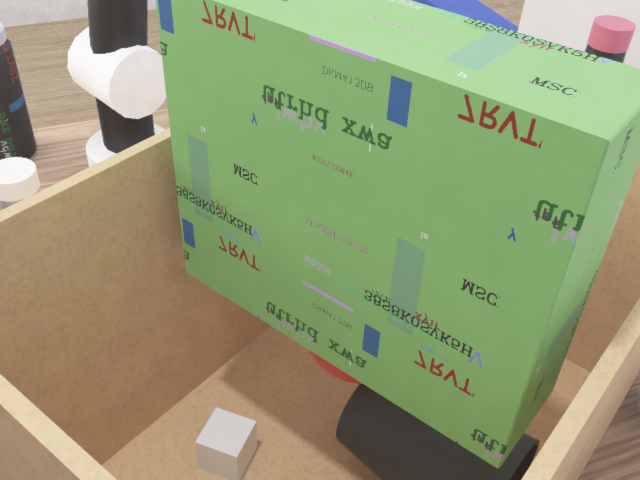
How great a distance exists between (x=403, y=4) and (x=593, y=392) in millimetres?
174

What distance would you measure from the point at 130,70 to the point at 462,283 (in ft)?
1.510

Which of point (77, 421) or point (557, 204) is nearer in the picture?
point (557, 204)

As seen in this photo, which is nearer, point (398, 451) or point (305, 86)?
point (305, 86)

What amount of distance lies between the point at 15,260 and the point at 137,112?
0.356 metres

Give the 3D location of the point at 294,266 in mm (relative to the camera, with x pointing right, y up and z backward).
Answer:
(-13, -13, -346)

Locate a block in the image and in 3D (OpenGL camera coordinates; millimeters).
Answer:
(226, 444), at (-60, -132, -451)

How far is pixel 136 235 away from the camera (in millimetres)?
397

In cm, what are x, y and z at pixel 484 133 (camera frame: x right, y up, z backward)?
(5.6, 3.7, -23.9)

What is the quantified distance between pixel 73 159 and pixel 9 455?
528 mm

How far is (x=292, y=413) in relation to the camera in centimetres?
50.8

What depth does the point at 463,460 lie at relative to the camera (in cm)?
39.8

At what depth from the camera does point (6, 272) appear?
0.336 meters

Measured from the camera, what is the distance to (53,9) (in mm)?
2956

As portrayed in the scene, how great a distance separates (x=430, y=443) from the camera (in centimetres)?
41.0

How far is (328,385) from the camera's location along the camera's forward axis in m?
0.529

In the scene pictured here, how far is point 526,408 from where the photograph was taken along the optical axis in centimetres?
30.8

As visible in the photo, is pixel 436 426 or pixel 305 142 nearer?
pixel 305 142
